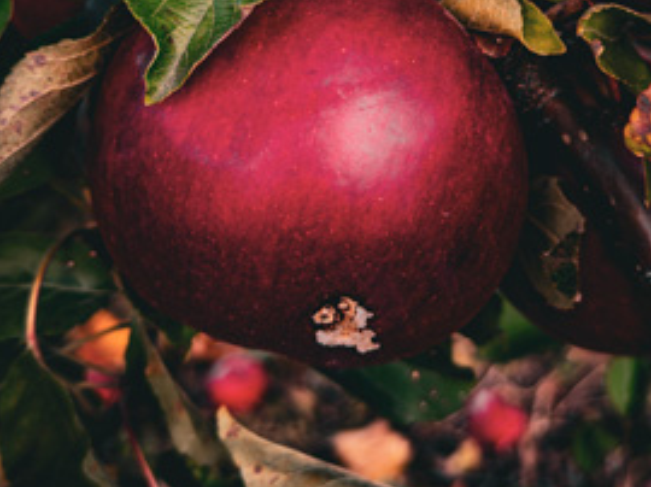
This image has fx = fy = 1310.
Prompt: I'd like the distance from the camera to the large red apple at column 314, row 174. Report lengths in centimeters.
Response: approx. 23.8 cm

Prompt: Are the camera and the point at column 261, row 227 more than 50 cm apart?
Response: no

Prompt: Estimate the distance from the camera to the point at column 425, row 220. Report lengths in centimeters.
Response: approx. 24.4 cm

